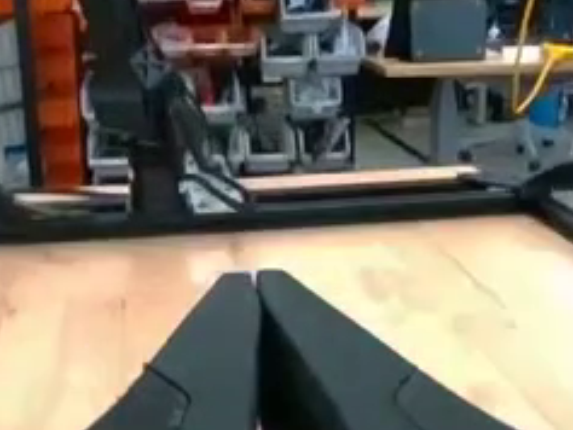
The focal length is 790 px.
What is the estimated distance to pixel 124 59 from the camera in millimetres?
673

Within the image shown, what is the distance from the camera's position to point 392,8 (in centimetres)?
238.6

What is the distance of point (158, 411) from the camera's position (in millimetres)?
66

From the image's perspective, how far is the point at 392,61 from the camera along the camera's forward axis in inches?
91.95

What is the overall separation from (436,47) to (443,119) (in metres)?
0.420

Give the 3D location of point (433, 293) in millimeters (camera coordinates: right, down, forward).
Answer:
(110, 59, 632)

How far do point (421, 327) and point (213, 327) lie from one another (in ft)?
1.665

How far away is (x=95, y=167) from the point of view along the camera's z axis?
243.1 cm

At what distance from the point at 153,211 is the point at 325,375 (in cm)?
68.6

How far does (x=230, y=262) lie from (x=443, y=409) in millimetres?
618

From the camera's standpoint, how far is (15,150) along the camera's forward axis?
2.740 metres

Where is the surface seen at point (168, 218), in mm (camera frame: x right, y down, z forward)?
(-115, 3, 746)

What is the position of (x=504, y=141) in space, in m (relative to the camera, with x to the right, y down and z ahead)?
(0.958, -0.338, 3.689)

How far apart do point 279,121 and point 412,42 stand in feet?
1.474

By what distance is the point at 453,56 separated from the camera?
2372 millimetres

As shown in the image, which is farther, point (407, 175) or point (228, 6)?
point (228, 6)

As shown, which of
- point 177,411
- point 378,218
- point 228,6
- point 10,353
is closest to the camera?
point 177,411

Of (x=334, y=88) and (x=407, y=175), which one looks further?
(x=334, y=88)

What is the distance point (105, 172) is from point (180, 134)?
5.669ft

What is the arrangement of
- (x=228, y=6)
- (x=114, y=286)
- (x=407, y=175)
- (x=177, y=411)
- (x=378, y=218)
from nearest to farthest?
1. (x=177, y=411)
2. (x=114, y=286)
3. (x=378, y=218)
4. (x=407, y=175)
5. (x=228, y=6)

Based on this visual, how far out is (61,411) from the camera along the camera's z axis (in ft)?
1.506

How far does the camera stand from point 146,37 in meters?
0.688

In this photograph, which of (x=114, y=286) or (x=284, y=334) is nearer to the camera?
(x=284, y=334)
